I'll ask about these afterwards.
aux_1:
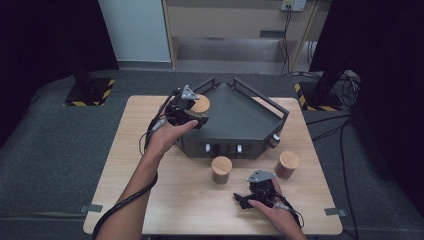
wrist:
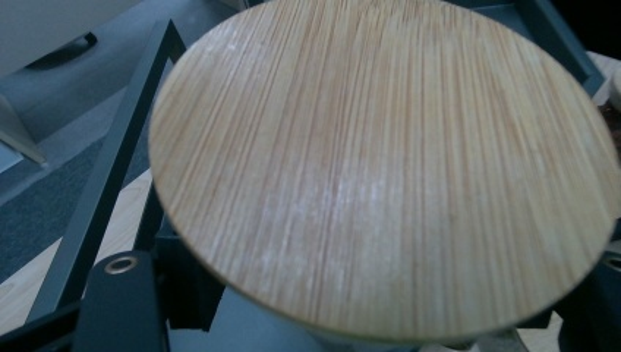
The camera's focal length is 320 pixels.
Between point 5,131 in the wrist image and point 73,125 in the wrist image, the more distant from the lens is point 73,125 in the wrist image.
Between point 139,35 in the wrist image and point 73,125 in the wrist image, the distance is 2 feet.
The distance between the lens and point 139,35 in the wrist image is 6 feet.
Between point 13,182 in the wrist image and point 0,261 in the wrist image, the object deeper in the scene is point 13,182 in the wrist image.
